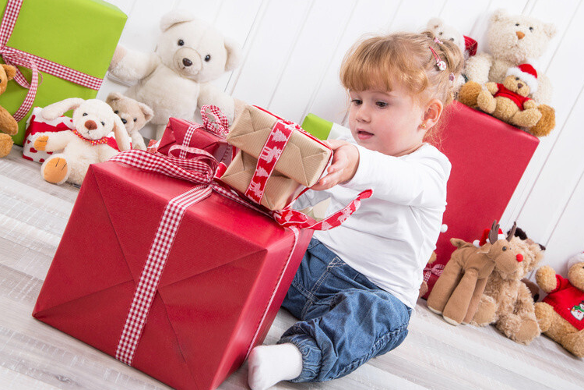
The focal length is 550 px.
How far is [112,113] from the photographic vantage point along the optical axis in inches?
55.9

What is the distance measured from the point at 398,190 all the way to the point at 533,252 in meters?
0.99

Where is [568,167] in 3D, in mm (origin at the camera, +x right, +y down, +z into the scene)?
(973, -98, 1959)

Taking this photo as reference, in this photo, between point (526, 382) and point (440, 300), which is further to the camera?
point (440, 300)

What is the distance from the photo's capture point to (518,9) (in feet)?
6.14

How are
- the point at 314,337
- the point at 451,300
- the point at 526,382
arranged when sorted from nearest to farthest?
the point at 314,337 < the point at 526,382 < the point at 451,300

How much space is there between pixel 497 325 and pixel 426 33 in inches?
35.8

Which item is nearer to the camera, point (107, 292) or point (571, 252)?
point (107, 292)

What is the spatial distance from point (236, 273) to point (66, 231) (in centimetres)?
22

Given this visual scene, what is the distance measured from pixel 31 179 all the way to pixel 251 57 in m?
0.86

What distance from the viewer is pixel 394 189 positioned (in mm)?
900

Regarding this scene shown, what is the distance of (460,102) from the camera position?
1.71 m

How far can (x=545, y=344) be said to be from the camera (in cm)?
168

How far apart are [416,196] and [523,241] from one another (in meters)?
0.90

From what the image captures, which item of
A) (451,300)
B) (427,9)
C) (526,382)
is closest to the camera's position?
(526,382)

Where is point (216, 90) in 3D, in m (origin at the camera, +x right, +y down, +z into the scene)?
(-0.24, -0.33, 1.75)

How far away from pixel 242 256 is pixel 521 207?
1.60 metres

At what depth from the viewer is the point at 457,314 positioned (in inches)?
59.8

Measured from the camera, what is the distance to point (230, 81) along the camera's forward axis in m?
1.85

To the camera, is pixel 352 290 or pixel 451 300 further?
pixel 451 300

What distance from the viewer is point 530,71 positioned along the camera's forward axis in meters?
1.77

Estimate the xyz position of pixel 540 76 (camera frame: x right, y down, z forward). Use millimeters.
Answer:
(820, -393, 1833)

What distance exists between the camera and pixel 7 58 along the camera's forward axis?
134 cm
